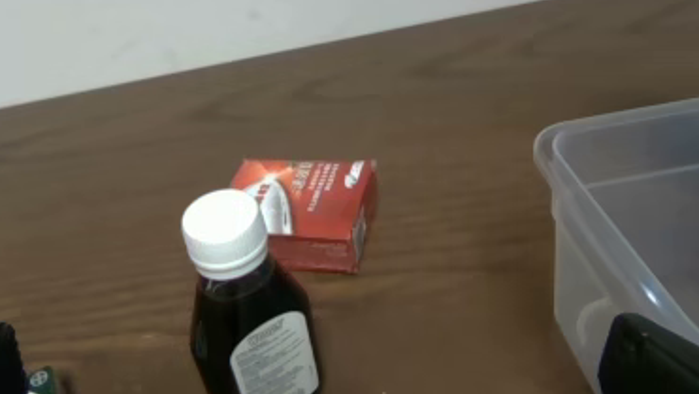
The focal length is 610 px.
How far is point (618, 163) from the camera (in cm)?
26.6
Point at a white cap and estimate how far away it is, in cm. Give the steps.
Pixel: (223, 219)
Edge pixels: (211, 192), (239, 276)
Size in pixels = sqrt((239 - 211)**2 + (276 - 192)**2) = 89 px
Actual size ~ 3.3 cm
Distance from the camera = focal length * actual size / size in pixels = 610 * 3.3 / 89 = 22.6 cm
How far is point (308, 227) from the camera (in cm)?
33.3
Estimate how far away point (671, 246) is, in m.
0.29
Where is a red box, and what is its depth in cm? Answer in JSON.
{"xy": [315, 195], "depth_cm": 35.0}
